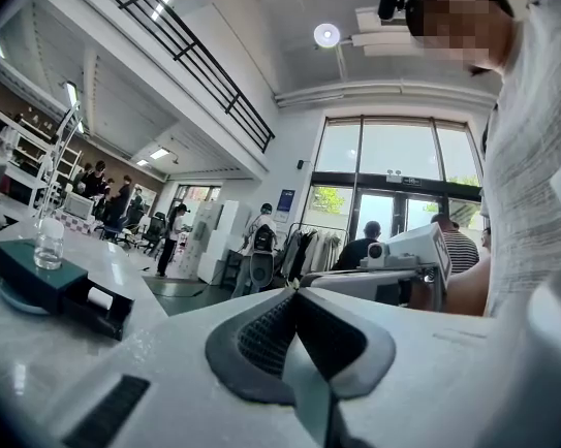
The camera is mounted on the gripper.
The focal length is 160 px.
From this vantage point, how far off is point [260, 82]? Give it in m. roughly 3.055 m
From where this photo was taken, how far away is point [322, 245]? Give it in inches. roughly 95.6 in
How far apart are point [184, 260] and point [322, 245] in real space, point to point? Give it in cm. roughly 329.0 cm
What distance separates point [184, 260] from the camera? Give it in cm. roughly 354.8 cm
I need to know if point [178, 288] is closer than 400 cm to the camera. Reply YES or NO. YES
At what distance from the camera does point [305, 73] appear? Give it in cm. roughly 289.0 cm
